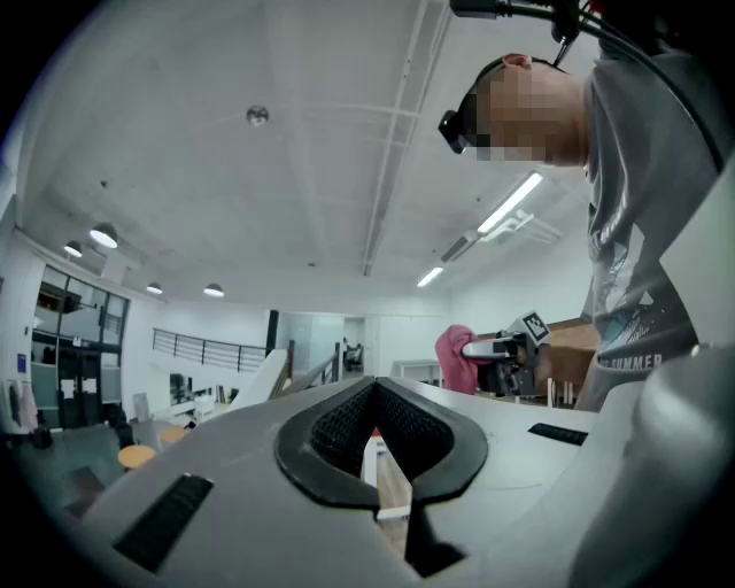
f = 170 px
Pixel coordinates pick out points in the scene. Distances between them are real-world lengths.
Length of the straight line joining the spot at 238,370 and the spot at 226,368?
Roughly 42cm.
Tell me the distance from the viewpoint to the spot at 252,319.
Roughly 534cm.
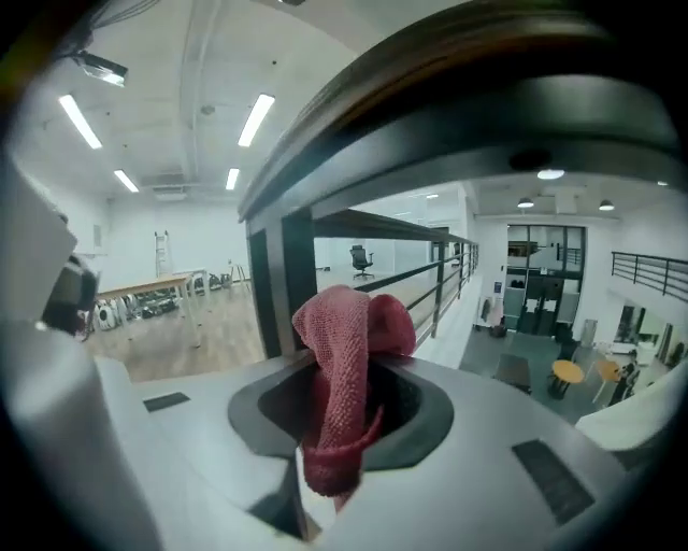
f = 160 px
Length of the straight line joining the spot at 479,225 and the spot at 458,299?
Roughly 583cm.
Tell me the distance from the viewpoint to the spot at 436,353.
Roughly 114cm.
